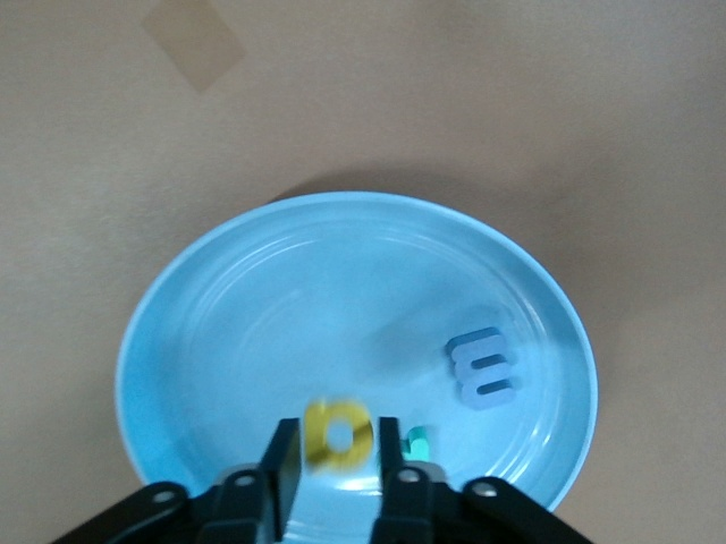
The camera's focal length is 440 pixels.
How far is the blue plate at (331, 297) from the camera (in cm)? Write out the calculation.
Actual span ≈ 17.9 cm
Opposite edges: (125, 336), (592, 356)
Span in the image = √((592 − 125)² + (356 − 336)²) = 467 px
Depth = focal length × actual span / span in the image = 440 × 17.9 / 467 = 16.9 cm
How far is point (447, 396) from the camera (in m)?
0.20
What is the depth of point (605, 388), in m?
0.20
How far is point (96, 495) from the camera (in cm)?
22.5
